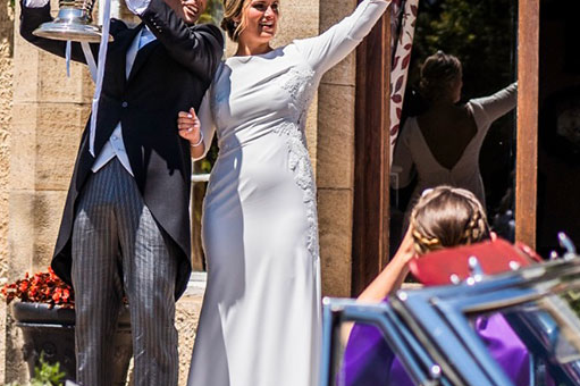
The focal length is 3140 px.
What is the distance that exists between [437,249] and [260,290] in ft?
13.4

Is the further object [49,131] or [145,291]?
[49,131]

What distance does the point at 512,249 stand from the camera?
6598 mm

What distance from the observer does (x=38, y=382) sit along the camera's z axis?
6984 mm

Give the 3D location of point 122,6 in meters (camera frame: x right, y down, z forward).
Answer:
(-0.84, -0.94, 15.72)

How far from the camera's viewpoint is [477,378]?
16.5ft

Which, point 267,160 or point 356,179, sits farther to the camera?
point 356,179

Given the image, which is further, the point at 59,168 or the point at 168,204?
the point at 59,168

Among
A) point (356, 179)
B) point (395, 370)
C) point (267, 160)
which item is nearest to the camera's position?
point (395, 370)

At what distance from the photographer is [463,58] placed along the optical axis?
2336 centimetres

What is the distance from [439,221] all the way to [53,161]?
30.6 feet

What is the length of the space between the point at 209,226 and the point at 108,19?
0.83m

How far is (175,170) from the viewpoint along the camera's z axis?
11290 millimetres

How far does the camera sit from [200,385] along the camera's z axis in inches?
440

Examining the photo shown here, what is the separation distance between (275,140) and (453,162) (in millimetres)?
4721

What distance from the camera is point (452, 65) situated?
16.4 meters

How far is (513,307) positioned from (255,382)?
5651 mm

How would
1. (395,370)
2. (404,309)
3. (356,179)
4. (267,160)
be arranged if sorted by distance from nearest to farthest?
(404,309), (395,370), (267,160), (356,179)

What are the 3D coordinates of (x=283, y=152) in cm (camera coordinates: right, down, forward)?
(-2, -14, 1123)

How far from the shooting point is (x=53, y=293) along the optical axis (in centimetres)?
1377

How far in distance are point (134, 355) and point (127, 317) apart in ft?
7.53

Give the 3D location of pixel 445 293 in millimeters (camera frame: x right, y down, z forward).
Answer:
(260, 168, 5243)

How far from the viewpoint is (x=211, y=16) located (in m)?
15.8
